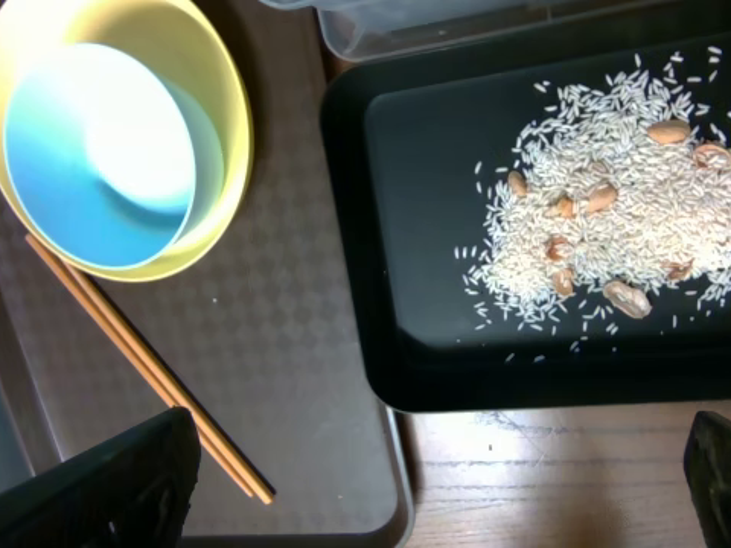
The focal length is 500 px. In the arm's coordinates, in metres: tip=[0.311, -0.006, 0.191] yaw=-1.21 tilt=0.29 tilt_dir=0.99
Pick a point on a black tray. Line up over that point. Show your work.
Black tray: pixel (425, 113)
Where the gripper would land: (496, 265)
Offset right in the image ~ -0.042 m
Offset up in the image ~ 0.085 m
Image right, in the arm's axes = (cos(yaw), sin(yaw)) = (cos(-1.21), sin(-1.21)) = (0.353, -0.936)
Image up, in the arm's axes = (-sin(yaw), cos(yaw)) = (0.936, 0.353)
Move = offset right * image right + offset up * image up = -0.042 * (0.353, -0.936) + 0.085 * (0.936, 0.353) = (0.065, 0.069) m
Target = tip + move = (0.311, -0.006) + (0.065, 0.069) = (0.376, 0.063) m
Length of the move = sqrt(0.065**2 + 0.069**2) = 0.095 m
Lined up before the move (within 0.02 m)? 0.095 >= 0.02, so no
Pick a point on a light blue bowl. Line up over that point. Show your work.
Light blue bowl: pixel (96, 134)
Where the gripper would land: (496, 265)
Offset right in the image ~ -0.257 m
Offset up in the image ~ 0.077 m
Image right, in the arm's axes = (cos(yaw), sin(yaw)) = (cos(-1.21), sin(-1.21)) = (0.353, -0.936)
Image up, in the arm's axes = (-sin(yaw), cos(yaw)) = (0.936, 0.353)
Move = offset right * image right + offset up * image up = -0.257 * (0.353, -0.936) + 0.077 * (0.936, 0.353) = (-0.019, 0.268) m
Target = tip + move = (0.311, -0.006) + (-0.019, 0.268) = (0.292, 0.262) m
Length of the move = sqrt((-0.019)**2 + 0.268**2) = 0.269 m
Lined up before the move (within 0.02 m)? 0.269 >= 0.02, so no
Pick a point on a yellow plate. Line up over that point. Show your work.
Yellow plate: pixel (157, 29)
Where the gripper would land: (496, 265)
Offset right in the image ~ -0.204 m
Offset up in the image ~ 0.137 m
Image right, in the arm's axes = (cos(yaw), sin(yaw)) = (cos(-1.21), sin(-1.21)) = (0.353, -0.936)
Image up, in the arm's axes = (-sin(yaw), cos(yaw)) = (0.936, 0.353)
Move = offset right * image right + offset up * image up = -0.204 * (0.353, -0.936) + 0.137 * (0.936, 0.353) = (0.056, 0.239) m
Target = tip + move = (0.311, -0.006) + (0.056, 0.239) = (0.367, 0.233) m
Length of the move = sqrt(0.056**2 + 0.239**2) = 0.245 m
Lined up before the move (within 0.02 m)? 0.245 >= 0.02, so no
